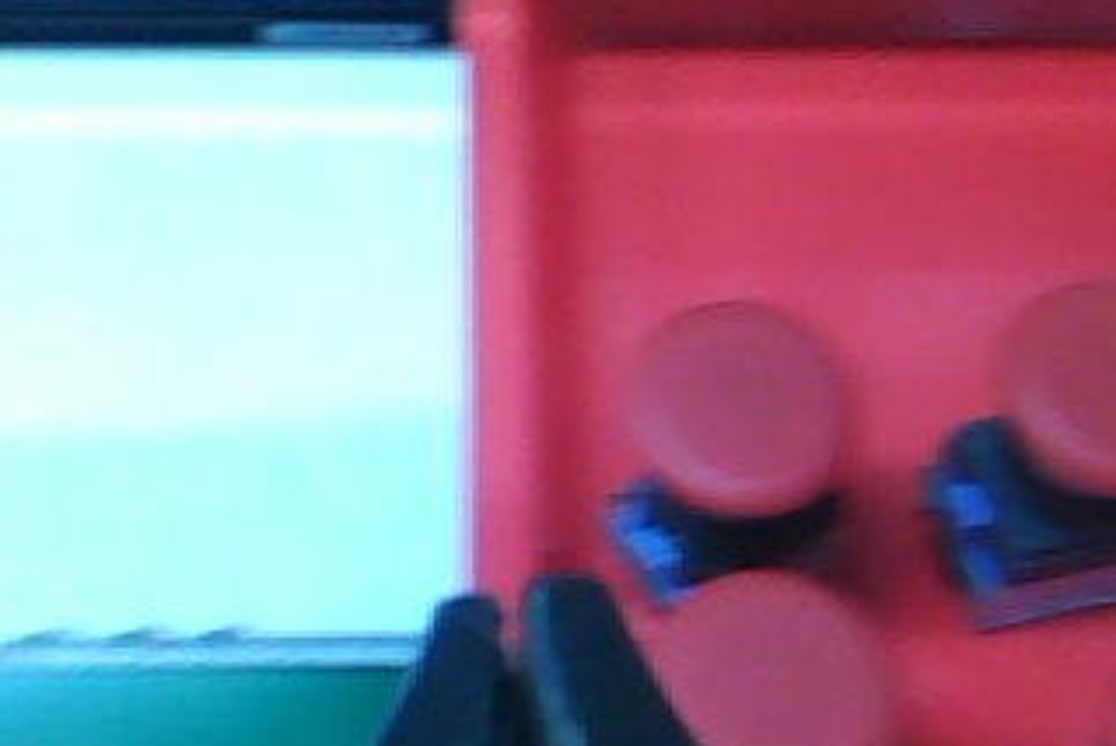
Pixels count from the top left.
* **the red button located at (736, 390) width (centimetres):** 3.4
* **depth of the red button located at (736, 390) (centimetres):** 27.8
